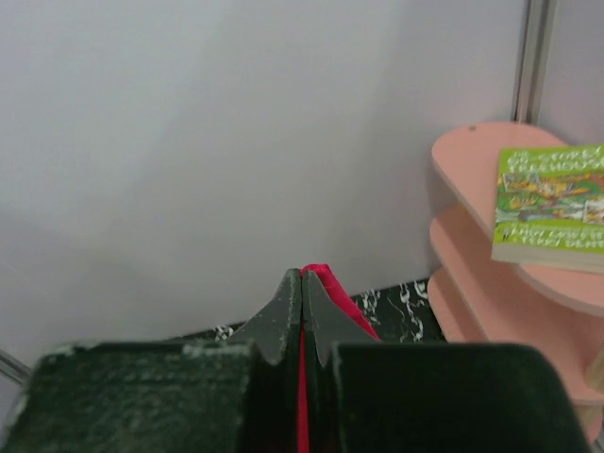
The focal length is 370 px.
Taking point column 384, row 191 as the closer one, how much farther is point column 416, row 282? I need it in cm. 16.0 cm
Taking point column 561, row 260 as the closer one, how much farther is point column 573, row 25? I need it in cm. 12.2 cm
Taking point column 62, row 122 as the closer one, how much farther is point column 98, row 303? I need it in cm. 25.5 cm
